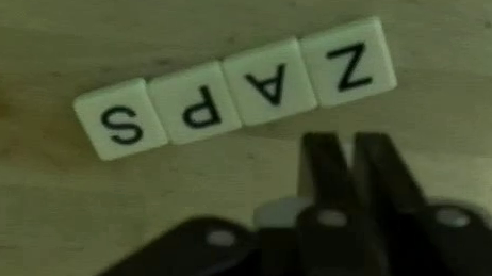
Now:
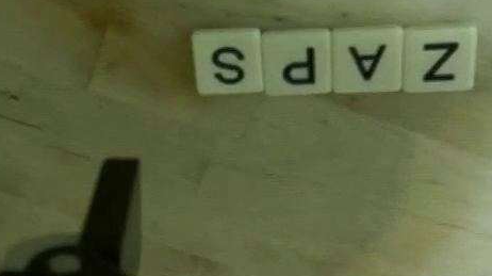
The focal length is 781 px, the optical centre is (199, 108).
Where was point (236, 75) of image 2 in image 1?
[134, 133]
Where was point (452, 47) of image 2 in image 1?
[358, 48]
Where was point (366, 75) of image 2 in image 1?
[274, 99]
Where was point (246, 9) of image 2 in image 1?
[122, 60]
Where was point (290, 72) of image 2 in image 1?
[190, 117]
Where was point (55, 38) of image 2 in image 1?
out of view
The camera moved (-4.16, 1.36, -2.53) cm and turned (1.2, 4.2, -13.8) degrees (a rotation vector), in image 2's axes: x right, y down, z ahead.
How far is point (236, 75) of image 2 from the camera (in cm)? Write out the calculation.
In image 1: (134, 133)
Lens distortion: small
Corrected for the turn = (134, 133) rotated by (-1.2, -4.2, 13.8) degrees = (70, 126)
Shift in x = 70 - 236 = -166 px
Pixels from centre = 70 - 199 = -129 px
Depth = (focal length × move right - pixels from centre × move ahead) / shift = (781 × (-4.16) - (-129) × (-2.53)) / (-166) = (-3248.96 - 326.37) / (-166) = -3575.33 / (-166) = 21.5 cm
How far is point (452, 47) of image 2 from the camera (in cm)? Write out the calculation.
In image 1: (358, 48)
Lens distortion: small
Corrected for the turn = (358, 48) rotated by (-1.2, -4.2, 13.8) degrees = (307, 97)
Shift in x = 307 - 452 = -145 px
Pixels from centre = 307 - 199 = 108 px
Depth = (focal length × move right - pixels from centre × move ahead) / shift = (781 × (-4.16) - 108 × (-2.53)) / (-145) = (-3248.96 - (-273.24)) / (-145) = -2975.72 / (-145) = 20.5 cm
